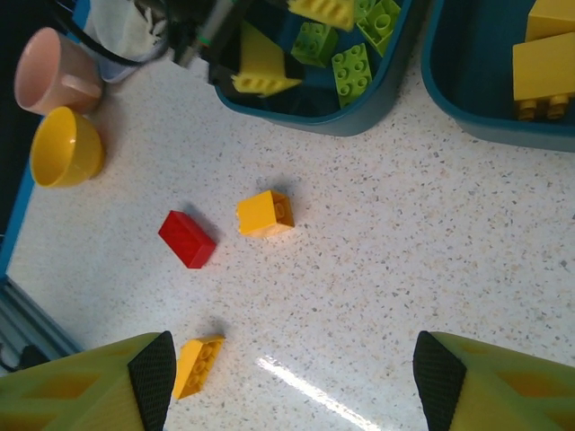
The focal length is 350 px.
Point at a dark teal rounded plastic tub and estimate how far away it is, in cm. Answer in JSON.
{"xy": [308, 107], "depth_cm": 33.4}
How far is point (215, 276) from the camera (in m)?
0.366
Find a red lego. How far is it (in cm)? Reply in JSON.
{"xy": [192, 246], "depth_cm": 35.7}
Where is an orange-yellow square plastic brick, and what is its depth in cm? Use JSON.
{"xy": [199, 355], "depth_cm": 32.6}
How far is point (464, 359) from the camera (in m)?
0.071
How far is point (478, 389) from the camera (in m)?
0.063
